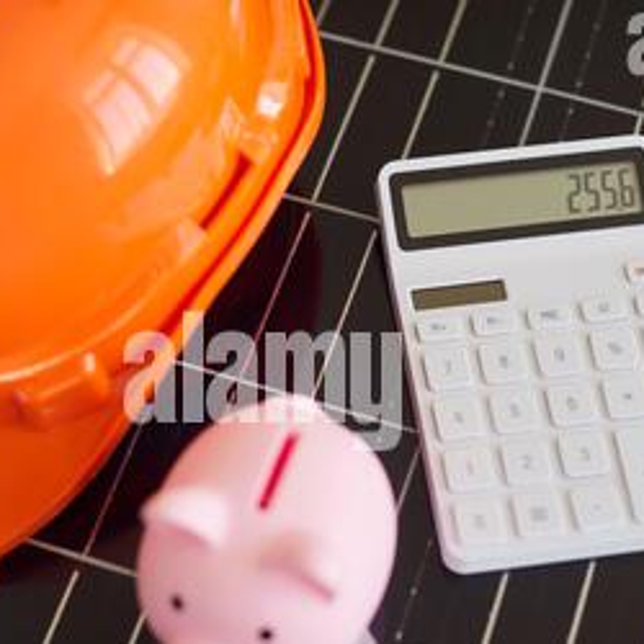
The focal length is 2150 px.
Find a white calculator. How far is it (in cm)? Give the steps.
Pixel: (555, 354)
Edge pixels: (488, 153), (622, 549)
Apparent span = sqrt((622 - 488)^2 + (549 - 153)^2) = 418 px
Actual span: about 14.4 cm
Distance = focal length * actual span / apparent span = 2150 * 14.4 / 418 = 74.1 cm
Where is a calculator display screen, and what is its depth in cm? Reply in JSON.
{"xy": [524, 199], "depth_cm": 76.6}
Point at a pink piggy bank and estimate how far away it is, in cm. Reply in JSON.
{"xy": [266, 549], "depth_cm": 63.6}
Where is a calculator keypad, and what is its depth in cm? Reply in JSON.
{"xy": [575, 416], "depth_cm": 72.8}
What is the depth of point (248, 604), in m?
0.638
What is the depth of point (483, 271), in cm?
75.4
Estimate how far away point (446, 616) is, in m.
0.719
